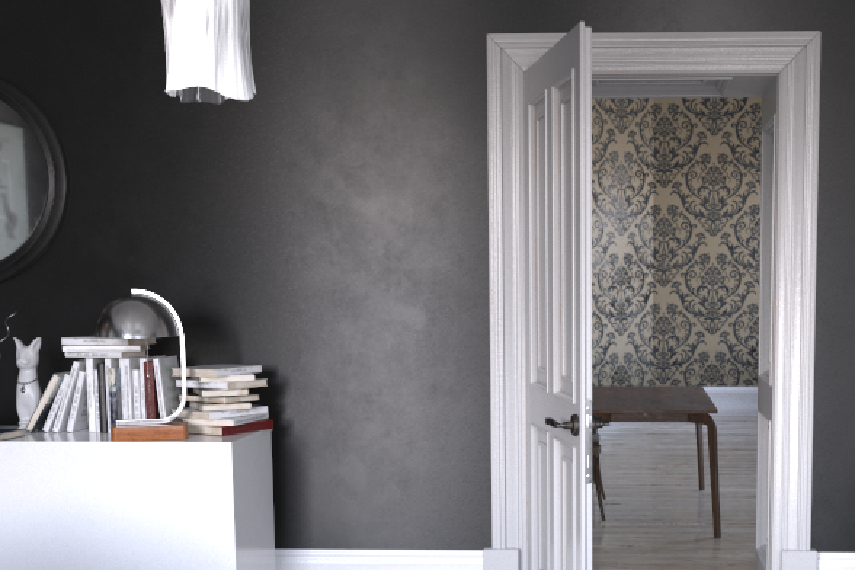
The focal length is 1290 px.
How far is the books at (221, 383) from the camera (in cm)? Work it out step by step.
Opposite edges: (186, 385), (267, 381)
True size: about 33.8 cm
Apparent size = sqrt((267 - 186)^2 + (385 - 381)^2) = 81 px
Distance from the camera = focal length * true size / apparent size = 1290 * 33.8 / 81 = 538.3 cm
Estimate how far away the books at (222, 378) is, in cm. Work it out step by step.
Opposite edges: (198, 380), (256, 378)
True size: about 24.5 cm
Apparent size = sqrt((256 - 198)^2 + (380 - 378)^2) = 58 px
Distance from the camera = focal length * true size / apparent size = 1290 * 24.5 / 58 = 544.9 cm
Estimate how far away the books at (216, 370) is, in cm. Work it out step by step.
Opposite edges: (171, 374), (262, 368)
True size: about 37.8 cm
Apparent size = sqrt((262 - 171)^2 + (374 - 368)^2) = 91 px
Distance from the camera = focal length * true size / apparent size = 1290 * 37.8 / 91 = 535.8 cm
